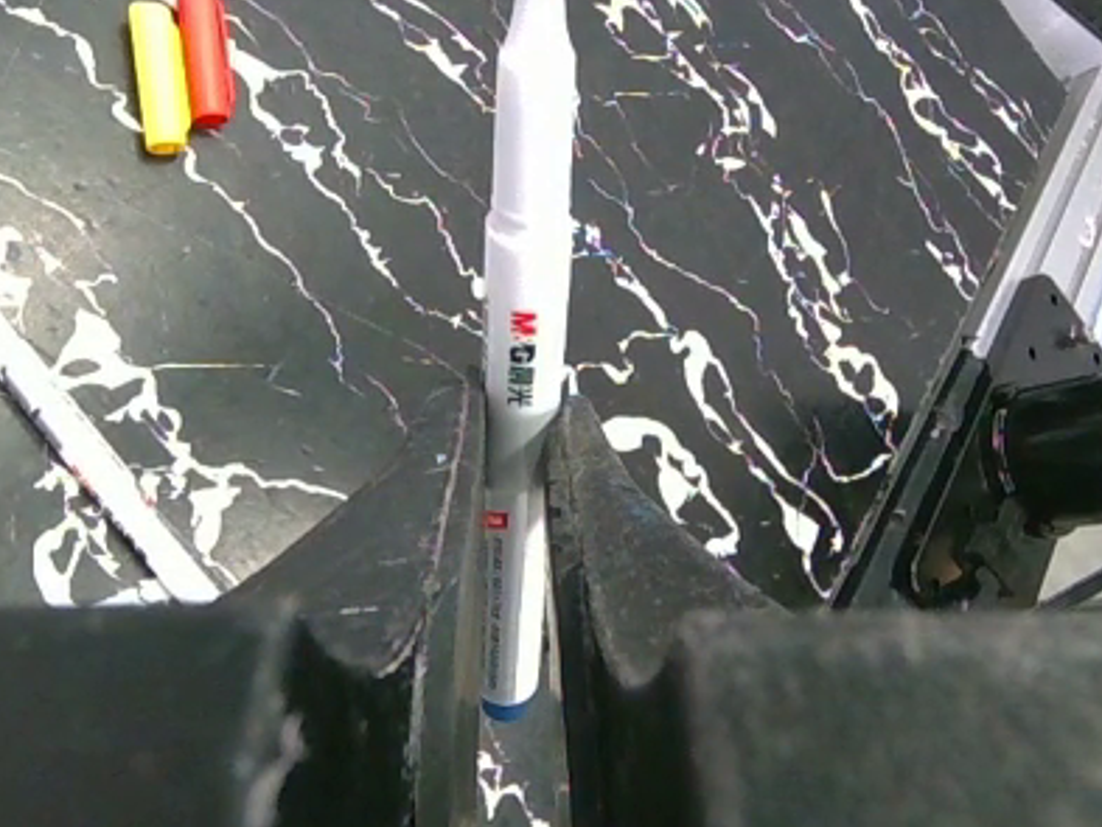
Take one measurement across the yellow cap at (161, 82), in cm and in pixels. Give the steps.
True size ≈ 4.4 cm
Endpoints: (151, 2), (170, 155)
Size in the image = √((170 − 151)² + (155 − 2)²) = 154 px
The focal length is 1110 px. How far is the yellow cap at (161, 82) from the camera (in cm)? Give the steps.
Depth = focal length × true size / size in the image = 1110 × 4.4 / 154 = 31.7 cm
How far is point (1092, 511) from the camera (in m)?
0.44
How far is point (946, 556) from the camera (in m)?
0.43
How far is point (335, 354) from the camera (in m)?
0.32
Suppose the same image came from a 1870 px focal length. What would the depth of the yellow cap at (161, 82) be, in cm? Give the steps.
Depth = focal length × true size / size in the image = 1870 × 4.4 / 154 = 53.4 cm
